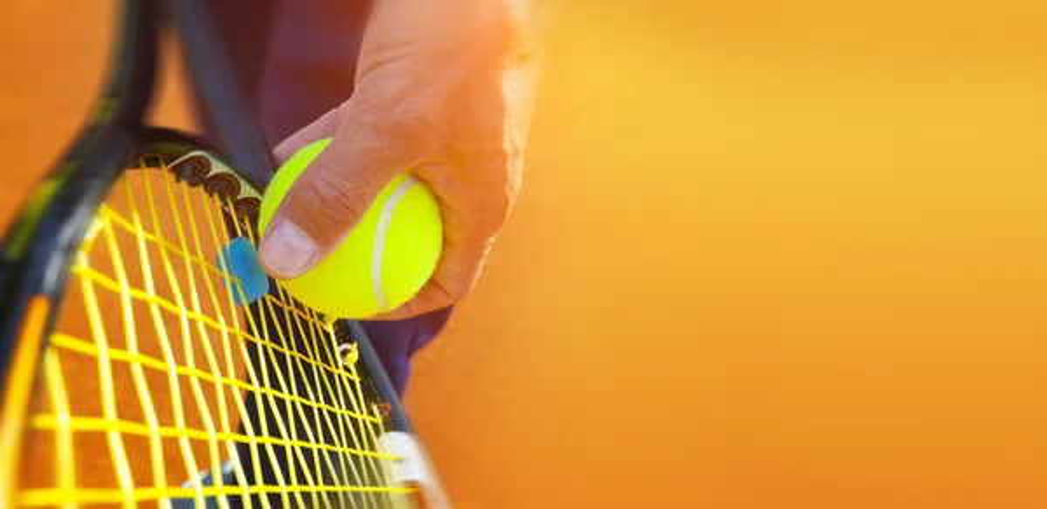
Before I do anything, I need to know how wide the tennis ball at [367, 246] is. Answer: The real width of the tennis ball at [367, 246] is roughly 6.7 centimeters.
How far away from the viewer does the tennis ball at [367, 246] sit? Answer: Along the camera's viewing axis, the tennis ball at [367, 246] is 47.3 centimeters out.
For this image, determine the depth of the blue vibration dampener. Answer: The distance between the lens and the blue vibration dampener is 47.9 centimeters.
